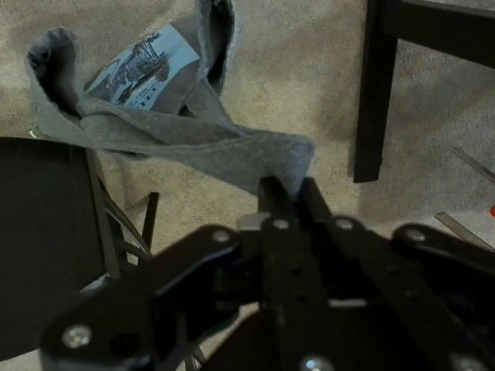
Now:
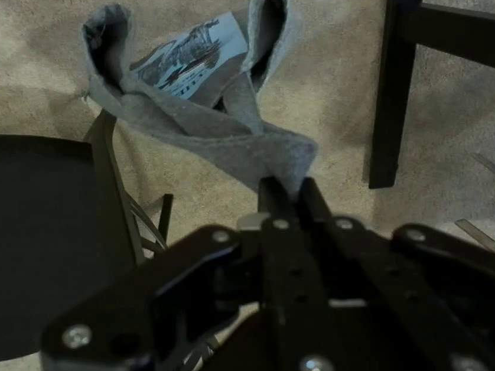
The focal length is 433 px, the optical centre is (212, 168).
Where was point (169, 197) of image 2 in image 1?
[155, 195]
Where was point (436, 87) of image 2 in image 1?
[419, 81]
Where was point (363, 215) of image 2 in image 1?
[350, 210]
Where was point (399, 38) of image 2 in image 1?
[381, 32]
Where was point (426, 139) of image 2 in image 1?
[409, 133]
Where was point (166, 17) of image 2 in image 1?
[147, 14]
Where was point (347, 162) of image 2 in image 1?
[331, 156]
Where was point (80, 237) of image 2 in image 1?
[62, 239]
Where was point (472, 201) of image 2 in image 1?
[456, 193]
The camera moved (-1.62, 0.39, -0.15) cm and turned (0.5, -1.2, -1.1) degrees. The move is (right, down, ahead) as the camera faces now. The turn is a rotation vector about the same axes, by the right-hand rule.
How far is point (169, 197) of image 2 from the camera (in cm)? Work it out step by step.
Same point in image 1: (155, 195)
Lens distortion: small
Corrected for the turn = (155, 195) rotated by (-0.5, 1.2, 1.1) degrees = (164, 198)
Parallax in x = 164 - 169 = -5 px, too small to triangulate
Depth by eye ≈ 130.3 cm
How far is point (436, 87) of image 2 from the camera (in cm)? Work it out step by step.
Same point in image 1: (419, 81)
Lens distortion: small
Corrected for the turn = (419, 81) rotated by (-0.5, 1.2, 1.1) degrees = (432, 88)
Parallax in x = 432 - 436 = -4 px, too small to triangulate
Depth by eye ≈ 127.0 cm
